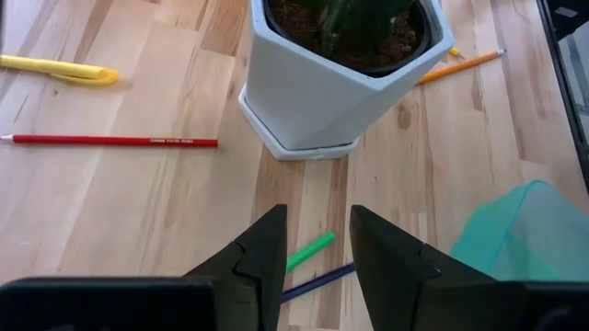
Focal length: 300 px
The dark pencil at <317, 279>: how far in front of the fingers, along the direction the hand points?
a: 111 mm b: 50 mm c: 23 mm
a

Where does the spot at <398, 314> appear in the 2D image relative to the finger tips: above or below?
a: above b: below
b

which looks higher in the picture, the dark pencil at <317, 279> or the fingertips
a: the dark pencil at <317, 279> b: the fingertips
b

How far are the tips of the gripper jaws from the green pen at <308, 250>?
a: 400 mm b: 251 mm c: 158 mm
c

